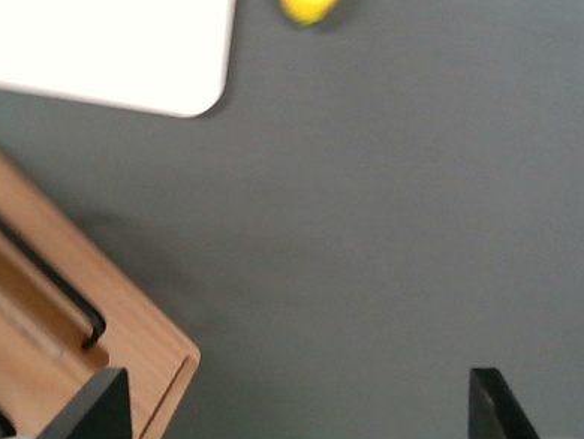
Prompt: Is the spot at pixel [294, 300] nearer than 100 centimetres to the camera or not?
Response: yes

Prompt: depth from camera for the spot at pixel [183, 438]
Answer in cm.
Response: 70.3

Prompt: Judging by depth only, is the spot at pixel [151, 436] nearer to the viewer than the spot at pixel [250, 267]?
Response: yes

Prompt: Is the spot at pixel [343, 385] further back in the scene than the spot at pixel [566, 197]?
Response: yes

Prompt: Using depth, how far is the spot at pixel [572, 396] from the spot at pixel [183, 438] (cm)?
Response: 44.7

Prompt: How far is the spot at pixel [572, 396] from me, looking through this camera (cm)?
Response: 62.9

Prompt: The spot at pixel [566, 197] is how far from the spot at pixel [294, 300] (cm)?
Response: 30.1

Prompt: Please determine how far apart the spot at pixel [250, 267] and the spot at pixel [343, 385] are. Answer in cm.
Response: 17.2

